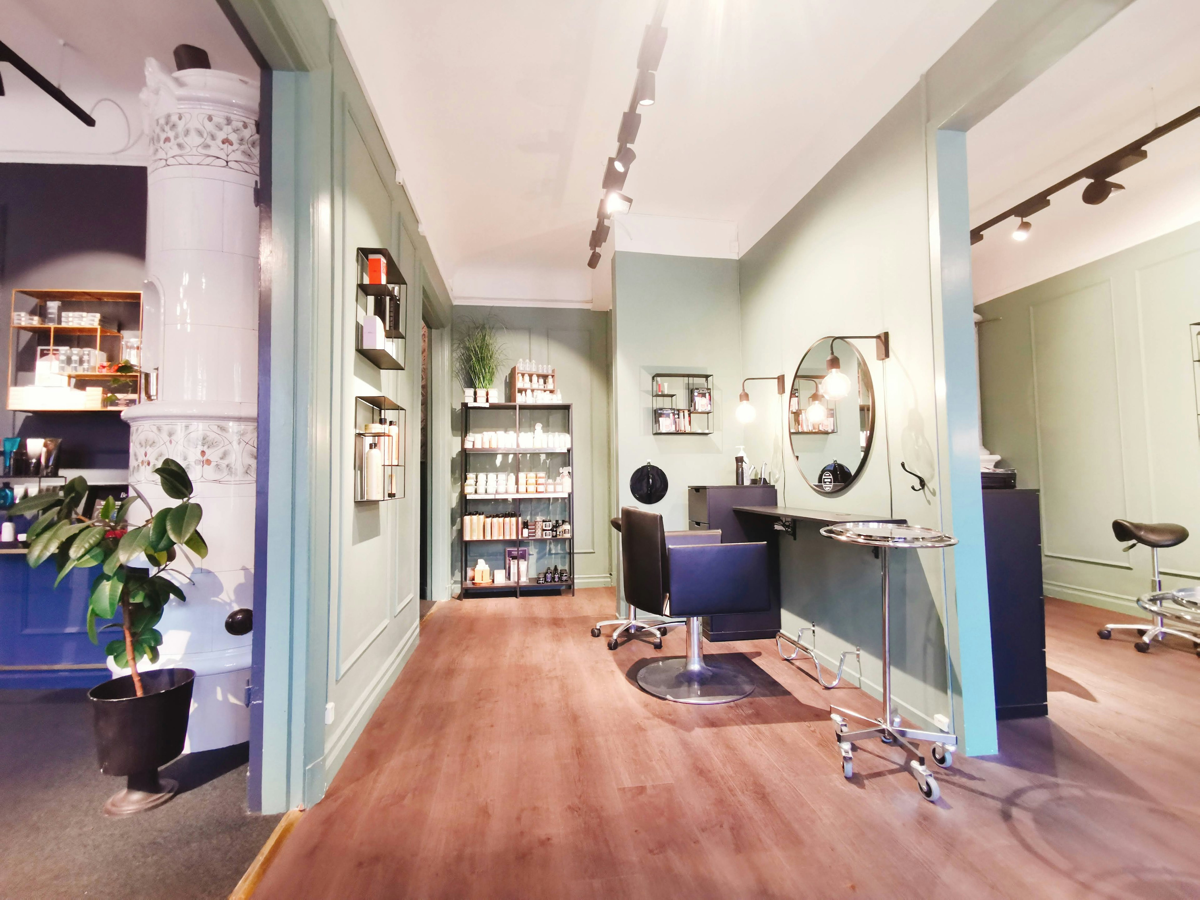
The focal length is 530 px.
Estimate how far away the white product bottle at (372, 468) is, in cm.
262.1
